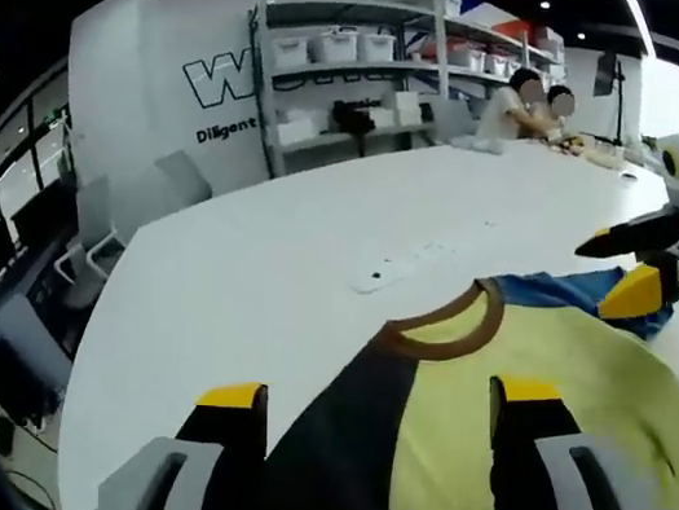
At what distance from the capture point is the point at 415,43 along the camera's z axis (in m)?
2.274

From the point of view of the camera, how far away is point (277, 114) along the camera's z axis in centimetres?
189.4

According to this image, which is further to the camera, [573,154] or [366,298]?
[573,154]

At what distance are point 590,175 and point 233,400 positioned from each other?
110.7 centimetres

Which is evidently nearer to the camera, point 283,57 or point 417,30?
point 283,57

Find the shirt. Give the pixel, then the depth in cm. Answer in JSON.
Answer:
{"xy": [471, 403], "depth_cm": 17.0}

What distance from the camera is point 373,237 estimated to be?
41.3cm

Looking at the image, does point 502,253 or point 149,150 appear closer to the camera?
point 502,253

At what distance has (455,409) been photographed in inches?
6.64

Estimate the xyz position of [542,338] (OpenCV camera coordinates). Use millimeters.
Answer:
(190, 80, 199)

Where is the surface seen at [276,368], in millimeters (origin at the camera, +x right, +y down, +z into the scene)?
(-61, 103, 234)

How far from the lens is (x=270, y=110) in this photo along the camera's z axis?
1604 millimetres

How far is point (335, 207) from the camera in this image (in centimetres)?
53.9

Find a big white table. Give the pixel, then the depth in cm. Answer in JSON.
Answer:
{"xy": [277, 247], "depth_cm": 42.9}

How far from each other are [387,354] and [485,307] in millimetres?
116

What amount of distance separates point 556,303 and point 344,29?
9.452ft

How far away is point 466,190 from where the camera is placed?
542 millimetres

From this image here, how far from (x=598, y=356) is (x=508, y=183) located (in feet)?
1.726

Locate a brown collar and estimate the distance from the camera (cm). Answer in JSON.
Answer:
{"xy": [446, 326], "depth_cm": 24.1}

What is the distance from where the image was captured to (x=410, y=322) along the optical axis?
0.253m
